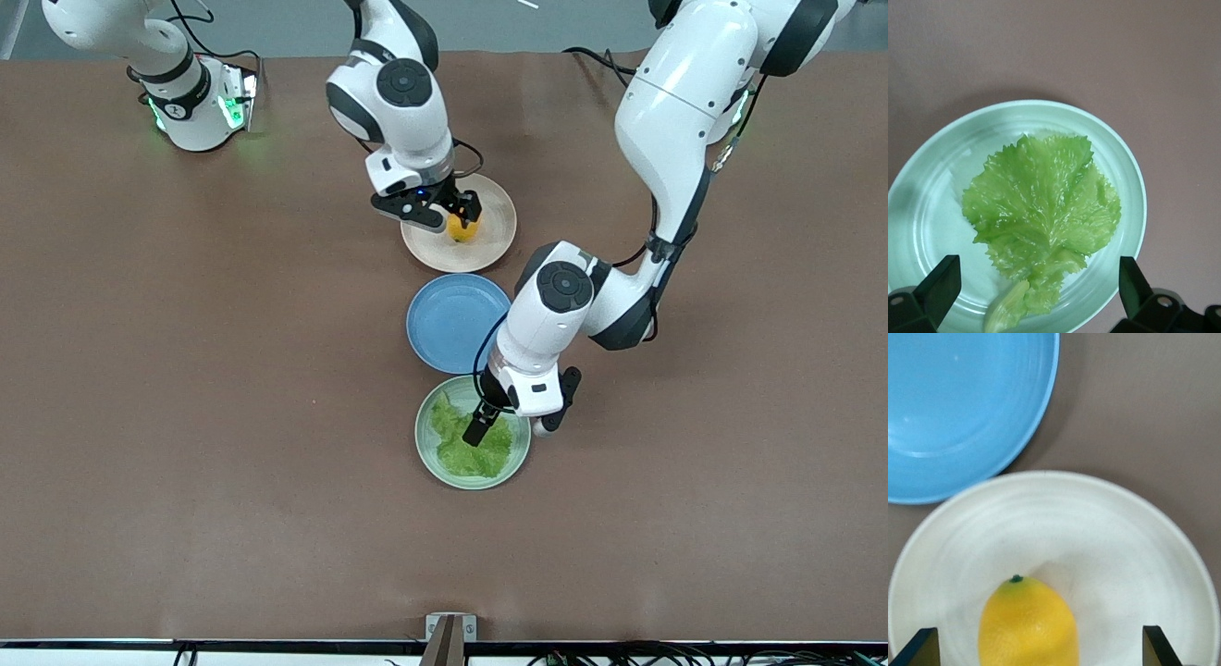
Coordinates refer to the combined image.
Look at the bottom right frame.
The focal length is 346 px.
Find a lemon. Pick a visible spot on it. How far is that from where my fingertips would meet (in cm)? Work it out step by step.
Where the fingertips would meet: at (1041, 632), depth ≈ 16.4 cm
Lemon: at (1029, 643), depth ≈ 19.1 cm
Ahead = object depth - fingertip depth = 19.1 - 16.4 = 2.7 cm
Right of the fingertips ≈ -0.9 cm
Down from the fingertips ≈ 1.6 cm
Straight-line distance = sqrt(ahead^2 + right^2 + down^2) = sqrt(2.7^2 + (-0.9)^2 + 1.6^2) = 3.3 cm
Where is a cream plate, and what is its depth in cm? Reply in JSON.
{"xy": [1132, 550], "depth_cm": 22.1}
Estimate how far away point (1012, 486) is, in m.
0.209
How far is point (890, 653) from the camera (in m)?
0.276
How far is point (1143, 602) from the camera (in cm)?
22.9
